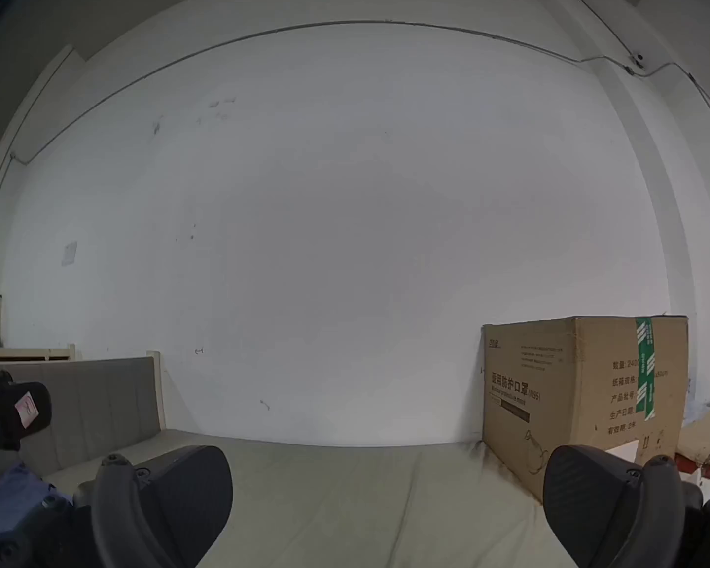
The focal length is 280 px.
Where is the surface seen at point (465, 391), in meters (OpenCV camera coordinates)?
(0.458, 0.442, 1.040)

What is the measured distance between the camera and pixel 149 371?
1073 mm

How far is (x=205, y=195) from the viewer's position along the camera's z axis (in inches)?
51.59

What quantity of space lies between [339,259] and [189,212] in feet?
2.84

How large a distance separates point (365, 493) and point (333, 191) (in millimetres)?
1189

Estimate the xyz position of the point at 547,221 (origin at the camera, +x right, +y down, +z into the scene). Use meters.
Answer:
(0.923, -0.337, 1.138)

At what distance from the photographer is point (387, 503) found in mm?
580

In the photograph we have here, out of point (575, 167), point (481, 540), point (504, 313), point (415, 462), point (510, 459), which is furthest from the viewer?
point (575, 167)

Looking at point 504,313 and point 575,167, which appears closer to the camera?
point 504,313

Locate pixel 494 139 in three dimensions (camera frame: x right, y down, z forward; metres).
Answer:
(0.707, -0.787, 1.241)

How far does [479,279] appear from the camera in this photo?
3.674 ft

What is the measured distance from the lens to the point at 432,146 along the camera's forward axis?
1.26 metres

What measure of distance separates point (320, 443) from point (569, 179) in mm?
1821

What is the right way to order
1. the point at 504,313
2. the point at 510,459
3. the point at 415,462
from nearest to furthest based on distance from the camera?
the point at 510,459 → the point at 415,462 → the point at 504,313

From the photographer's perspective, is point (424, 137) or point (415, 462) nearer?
point (415, 462)

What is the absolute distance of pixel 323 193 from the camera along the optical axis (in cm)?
125.2

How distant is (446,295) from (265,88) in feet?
5.36

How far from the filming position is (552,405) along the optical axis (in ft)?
1.74

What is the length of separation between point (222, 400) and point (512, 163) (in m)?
1.81

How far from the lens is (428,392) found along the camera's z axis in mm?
1052

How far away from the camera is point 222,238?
49.25 inches

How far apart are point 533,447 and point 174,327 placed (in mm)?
1535
